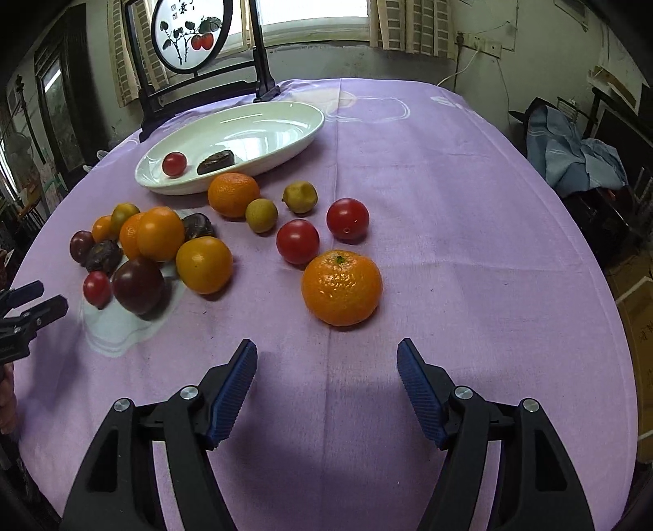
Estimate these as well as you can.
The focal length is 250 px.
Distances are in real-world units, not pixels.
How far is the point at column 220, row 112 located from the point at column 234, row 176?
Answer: 10.4 inches.
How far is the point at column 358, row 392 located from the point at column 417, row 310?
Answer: 2.2 inches.
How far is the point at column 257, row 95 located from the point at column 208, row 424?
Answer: 21.8 inches.
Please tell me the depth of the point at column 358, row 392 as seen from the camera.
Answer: 4.5 inches.
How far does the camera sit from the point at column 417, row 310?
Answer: 5.3 inches.
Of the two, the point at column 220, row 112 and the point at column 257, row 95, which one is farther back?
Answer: The point at column 257, row 95.
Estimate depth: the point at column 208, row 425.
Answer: 2.4 inches.
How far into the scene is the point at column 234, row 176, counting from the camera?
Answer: 7.2 inches.
